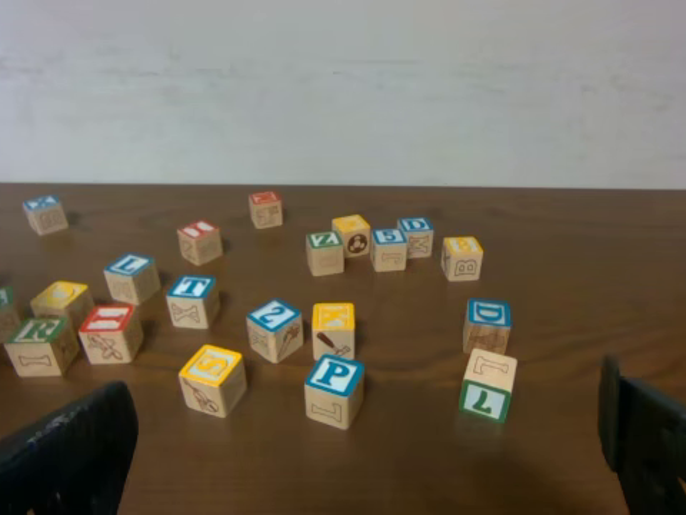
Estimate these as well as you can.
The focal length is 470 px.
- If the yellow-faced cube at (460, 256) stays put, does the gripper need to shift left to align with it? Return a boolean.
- False
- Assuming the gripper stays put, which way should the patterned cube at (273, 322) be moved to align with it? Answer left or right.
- Right.
